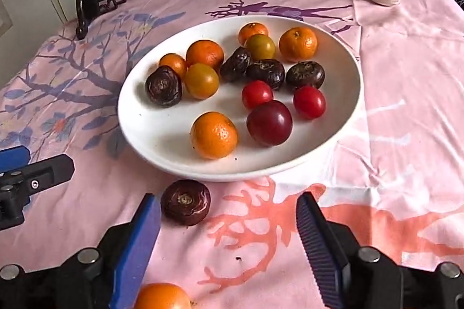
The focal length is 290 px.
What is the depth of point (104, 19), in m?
0.56
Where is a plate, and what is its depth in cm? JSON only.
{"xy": [157, 133], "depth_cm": 28.9}
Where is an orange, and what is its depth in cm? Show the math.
Position in the image: (211, 133)
Edges: (196, 119), (230, 152)
Span in pixels = √((230 − 196)² + (152 − 119)²) = 47 px
Actual span ≈ 4.0 cm
Depth = focal length × actual span ÷ span in pixels = 290 × 4.0 ÷ 47 = 24.7 cm
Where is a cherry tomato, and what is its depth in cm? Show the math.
Position in the image: (256, 92)
Edges: (242, 100), (269, 87)
Span in pixels = √((269 − 242)² + (100 − 87)²) = 30 px
Actual span ≈ 2.9 cm
Depth = focal length × actual span ÷ span in pixels = 290 × 2.9 ÷ 30 = 28.0 cm
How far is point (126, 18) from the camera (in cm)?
53.0
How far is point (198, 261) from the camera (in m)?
0.20
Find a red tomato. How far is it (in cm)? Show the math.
Position in the image: (309, 101)
Edges: (304, 86), (315, 118)
Span in pixels = √((315 − 304)² + (118 − 86)²) = 34 px
Actual span ≈ 3.1 cm
Depth = focal length × actual span ÷ span in pixels = 290 × 3.1 ÷ 34 = 26.4 cm
